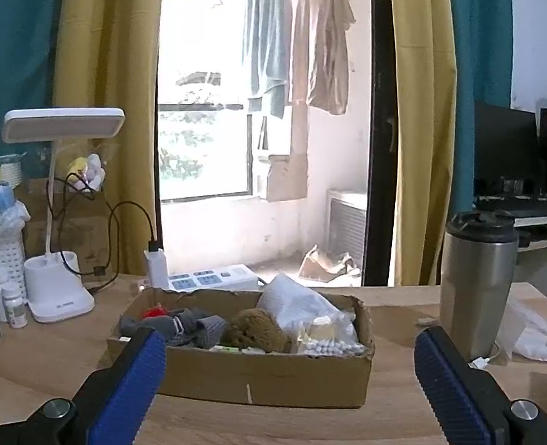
<question>quick q: the steel tumbler at [477, 286] farther from cam than the white plastic bag at [296, 301]?</question>
<answer>no</answer>
<question>What is the distance between the camera and the shallow cardboard box at [270, 383]?</question>
<answer>Its depth is about 335 mm.</answer>
<question>Compare the depth of the point at [197, 2] and the brown plush at [258, 330]; which is closer to the camera?</question>
<answer>That would be the brown plush at [258, 330].</answer>
<question>Give me the range from the camera to the grey soft toy at [186, 327].</question>
<answer>The camera is 391 mm from the grey soft toy at [186, 327].</answer>
<question>Straight-line distance, the grey soft toy at [186, 327] to the shallow cardboard box at [270, 383]?</question>
<answer>They're about 112 mm apart.</answer>
